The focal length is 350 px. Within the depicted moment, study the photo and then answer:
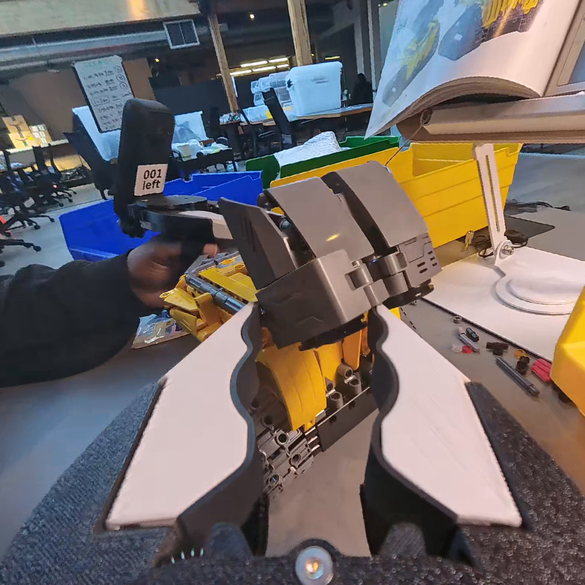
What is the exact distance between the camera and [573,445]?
0.597 ft

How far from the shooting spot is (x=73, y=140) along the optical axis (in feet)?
12.827

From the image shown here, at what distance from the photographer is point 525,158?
385.1 centimetres

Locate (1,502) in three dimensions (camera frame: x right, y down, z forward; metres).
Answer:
(-0.198, 0.146, 0.238)

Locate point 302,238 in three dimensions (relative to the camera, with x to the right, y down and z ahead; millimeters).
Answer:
(5, -18, 130)

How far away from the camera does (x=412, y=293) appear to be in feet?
0.471

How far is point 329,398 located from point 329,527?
0.069 m

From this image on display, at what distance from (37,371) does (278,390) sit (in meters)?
0.319

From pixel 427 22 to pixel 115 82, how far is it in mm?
2306

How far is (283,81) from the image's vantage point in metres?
4.759

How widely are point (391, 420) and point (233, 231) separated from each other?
10.6cm

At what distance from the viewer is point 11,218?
5.310 meters

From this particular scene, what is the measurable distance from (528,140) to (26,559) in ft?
1.071

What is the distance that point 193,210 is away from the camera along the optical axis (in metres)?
0.368

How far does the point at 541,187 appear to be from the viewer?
108.84 inches

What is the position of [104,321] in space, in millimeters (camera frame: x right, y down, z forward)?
(-195, 36, 385)

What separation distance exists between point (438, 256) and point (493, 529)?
0.438m

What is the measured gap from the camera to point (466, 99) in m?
0.280
